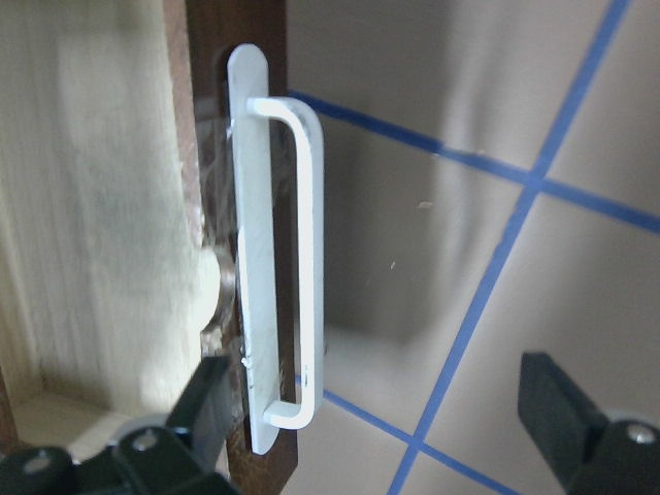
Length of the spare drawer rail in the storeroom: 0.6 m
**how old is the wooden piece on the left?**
can't tell from the photo

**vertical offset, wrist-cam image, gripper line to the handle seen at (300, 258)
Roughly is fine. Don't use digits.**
up: two centimetres

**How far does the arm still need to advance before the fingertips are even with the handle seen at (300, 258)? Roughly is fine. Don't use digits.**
six centimetres

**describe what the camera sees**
A white pull handle is mounted on the dark edge of an open wooden box-like piece, with beige tiles and blue lines beside it and black gripper fingers at the bottom.

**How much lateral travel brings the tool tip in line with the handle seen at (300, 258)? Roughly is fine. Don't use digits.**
left: three centimetres

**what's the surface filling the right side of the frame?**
tiles with blue grout lines

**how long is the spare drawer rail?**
The spare drawer rail is 0.6 m long.

